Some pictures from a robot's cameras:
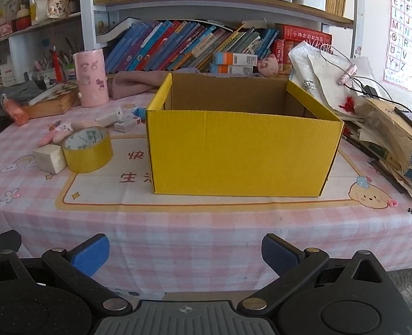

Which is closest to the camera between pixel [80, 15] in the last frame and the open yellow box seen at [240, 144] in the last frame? open yellow box seen at [240, 144] in the last frame
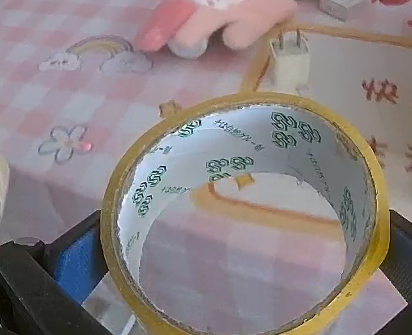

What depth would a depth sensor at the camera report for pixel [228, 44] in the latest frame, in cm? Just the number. 34.5
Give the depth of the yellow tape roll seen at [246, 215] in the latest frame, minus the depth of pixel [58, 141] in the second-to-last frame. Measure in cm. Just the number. -7.9
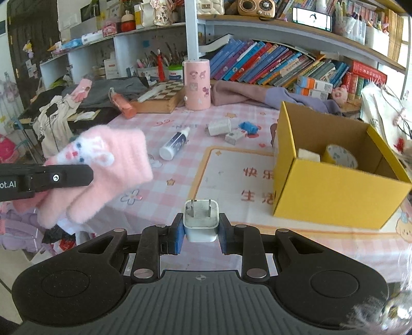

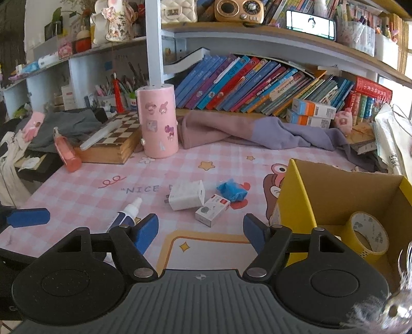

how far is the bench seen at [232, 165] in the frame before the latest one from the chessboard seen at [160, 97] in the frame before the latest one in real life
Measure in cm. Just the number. 36.5
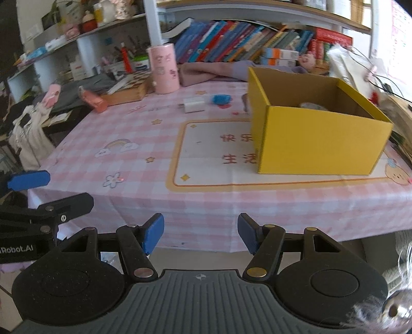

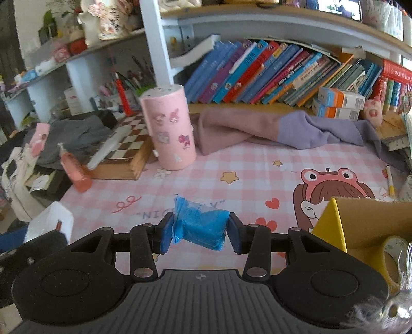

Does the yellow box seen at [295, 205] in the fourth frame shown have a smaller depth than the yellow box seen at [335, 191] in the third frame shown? yes
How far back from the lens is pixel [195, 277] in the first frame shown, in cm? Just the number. 31.3
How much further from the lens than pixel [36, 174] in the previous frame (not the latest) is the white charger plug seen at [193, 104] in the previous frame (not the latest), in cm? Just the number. 28.1
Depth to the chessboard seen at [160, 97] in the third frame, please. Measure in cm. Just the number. 58.7
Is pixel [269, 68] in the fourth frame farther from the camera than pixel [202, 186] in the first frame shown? yes
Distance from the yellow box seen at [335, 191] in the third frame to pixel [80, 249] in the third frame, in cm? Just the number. 27.7
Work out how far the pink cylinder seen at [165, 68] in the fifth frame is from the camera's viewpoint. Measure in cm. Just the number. 51.9
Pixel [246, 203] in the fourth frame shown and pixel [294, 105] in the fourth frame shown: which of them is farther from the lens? pixel [294, 105] in the fourth frame shown
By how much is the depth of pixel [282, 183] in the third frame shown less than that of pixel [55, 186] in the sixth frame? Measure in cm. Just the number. 15.4
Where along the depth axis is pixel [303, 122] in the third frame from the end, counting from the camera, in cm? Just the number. 51.0
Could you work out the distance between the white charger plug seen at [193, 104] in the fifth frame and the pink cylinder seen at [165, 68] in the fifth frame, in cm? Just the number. 19.3
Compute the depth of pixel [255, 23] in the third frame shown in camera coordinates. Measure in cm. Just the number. 57.1
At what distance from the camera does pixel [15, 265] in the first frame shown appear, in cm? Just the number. 5.7
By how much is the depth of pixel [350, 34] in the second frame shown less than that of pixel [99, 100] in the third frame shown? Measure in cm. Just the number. 25.3
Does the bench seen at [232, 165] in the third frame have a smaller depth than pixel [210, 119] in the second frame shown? no
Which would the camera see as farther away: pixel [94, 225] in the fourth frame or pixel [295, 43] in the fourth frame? pixel [295, 43] in the fourth frame
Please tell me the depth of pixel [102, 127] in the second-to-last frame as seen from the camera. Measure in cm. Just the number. 46.2
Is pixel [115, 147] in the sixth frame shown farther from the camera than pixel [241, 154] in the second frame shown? yes
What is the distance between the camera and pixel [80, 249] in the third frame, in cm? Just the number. 6.5
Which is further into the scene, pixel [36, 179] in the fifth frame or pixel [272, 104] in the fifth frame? pixel [272, 104] in the fifth frame
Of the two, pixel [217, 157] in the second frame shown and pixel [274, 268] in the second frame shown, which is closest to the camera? pixel [217, 157] in the second frame shown
